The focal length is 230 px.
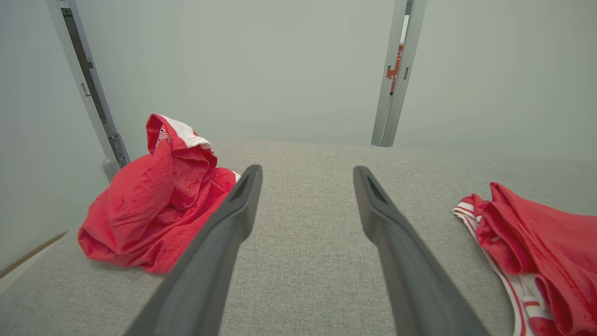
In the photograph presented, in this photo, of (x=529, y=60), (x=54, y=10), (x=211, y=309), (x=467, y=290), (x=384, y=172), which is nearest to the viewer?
(x=211, y=309)

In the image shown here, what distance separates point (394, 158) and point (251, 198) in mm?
405

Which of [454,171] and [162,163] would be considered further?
[454,171]

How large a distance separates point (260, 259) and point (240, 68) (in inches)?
25.32

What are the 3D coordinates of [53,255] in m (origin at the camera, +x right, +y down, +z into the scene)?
(-0.276, 0.108, 0.239)

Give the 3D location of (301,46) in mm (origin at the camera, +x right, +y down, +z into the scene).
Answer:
(10, -339, 675)

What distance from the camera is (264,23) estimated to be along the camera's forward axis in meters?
0.65

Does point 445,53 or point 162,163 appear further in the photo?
point 445,53

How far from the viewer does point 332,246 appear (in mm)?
250

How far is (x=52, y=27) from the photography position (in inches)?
18.77

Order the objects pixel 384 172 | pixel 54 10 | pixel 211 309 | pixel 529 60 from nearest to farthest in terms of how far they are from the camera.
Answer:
pixel 211 309, pixel 384 172, pixel 54 10, pixel 529 60

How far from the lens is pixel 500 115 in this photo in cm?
71.6

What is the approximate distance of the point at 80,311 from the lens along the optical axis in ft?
0.62

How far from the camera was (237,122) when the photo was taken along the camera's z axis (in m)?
0.81

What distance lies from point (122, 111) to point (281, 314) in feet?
3.14

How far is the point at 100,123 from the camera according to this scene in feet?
2.11

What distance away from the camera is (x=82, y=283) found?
21.2cm

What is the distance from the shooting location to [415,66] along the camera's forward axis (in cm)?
67.2

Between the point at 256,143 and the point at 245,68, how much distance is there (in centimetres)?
34.3

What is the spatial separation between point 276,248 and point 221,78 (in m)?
0.65

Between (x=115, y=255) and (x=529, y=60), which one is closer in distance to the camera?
(x=115, y=255)

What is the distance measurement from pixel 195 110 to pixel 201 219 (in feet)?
2.18

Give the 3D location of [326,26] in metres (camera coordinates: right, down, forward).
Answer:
(0.081, -0.383, 0.645)
